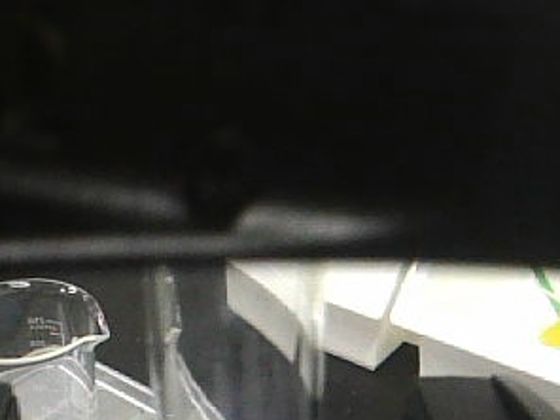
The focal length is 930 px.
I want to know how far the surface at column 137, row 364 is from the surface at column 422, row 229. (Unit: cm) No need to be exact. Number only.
57
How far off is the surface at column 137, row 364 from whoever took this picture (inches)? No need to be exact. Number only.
24
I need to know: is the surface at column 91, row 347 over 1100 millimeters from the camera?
No
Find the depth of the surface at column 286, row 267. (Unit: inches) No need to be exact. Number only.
3
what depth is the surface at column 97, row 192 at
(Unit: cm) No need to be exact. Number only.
6
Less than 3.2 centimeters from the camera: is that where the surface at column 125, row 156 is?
No
